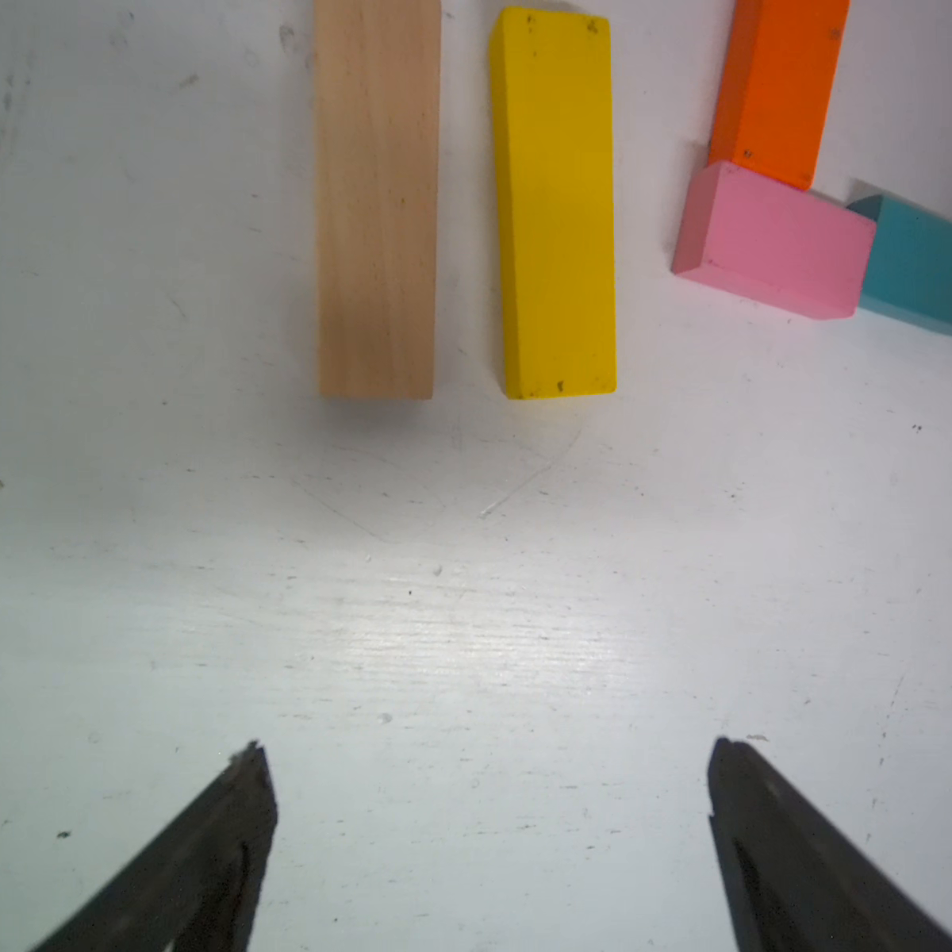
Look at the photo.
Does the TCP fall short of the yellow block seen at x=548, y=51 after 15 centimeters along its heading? No.
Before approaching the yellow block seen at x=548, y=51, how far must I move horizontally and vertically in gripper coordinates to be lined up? Right 1.1 centimeters; up 11.6 centimeters.
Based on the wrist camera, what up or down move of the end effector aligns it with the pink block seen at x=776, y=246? Up 7.3 centimeters.
